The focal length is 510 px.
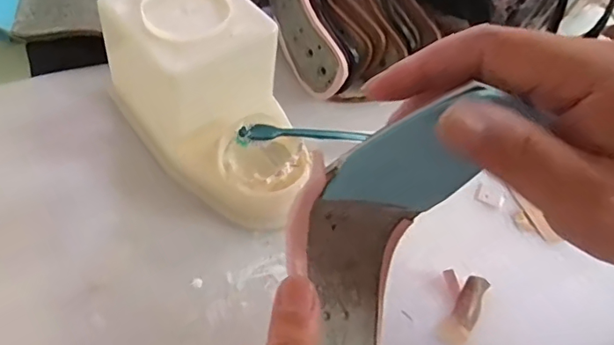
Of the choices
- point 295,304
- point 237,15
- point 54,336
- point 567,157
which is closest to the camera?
point 567,157

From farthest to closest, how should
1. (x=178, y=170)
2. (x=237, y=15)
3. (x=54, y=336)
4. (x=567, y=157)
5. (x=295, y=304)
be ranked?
(x=178, y=170) → (x=237, y=15) → (x=54, y=336) → (x=295, y=304) → (x=567, y=157)

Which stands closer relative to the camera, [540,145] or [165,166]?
[540,145]

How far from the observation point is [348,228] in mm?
256

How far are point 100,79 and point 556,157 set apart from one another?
378 millimetres

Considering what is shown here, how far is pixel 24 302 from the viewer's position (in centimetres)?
33.1

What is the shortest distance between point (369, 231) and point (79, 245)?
8.81 inches

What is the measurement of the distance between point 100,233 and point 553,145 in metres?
0.303

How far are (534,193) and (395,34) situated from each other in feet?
0.964

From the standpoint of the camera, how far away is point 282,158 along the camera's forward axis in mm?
400

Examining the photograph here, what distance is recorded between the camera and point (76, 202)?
378mm

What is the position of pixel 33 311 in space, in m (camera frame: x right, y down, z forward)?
(-0.187, 0.095, 0.329)

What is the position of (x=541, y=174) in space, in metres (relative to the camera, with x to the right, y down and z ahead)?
(0.081, 0.000, 0.197)

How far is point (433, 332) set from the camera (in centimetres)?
36.5

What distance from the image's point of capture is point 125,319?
33.7cm

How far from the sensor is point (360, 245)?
0.855ft

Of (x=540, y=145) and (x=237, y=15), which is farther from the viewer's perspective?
(x=237, y=15)

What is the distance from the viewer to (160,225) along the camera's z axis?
378 mm

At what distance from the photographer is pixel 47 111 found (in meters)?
0.415

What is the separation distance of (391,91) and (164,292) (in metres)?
0.222

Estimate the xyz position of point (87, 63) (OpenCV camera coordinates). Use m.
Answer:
(-0.210, -0.103, 0.450)

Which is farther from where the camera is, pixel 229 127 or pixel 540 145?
pixel 229 127

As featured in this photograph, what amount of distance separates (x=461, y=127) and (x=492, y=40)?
0.126ft
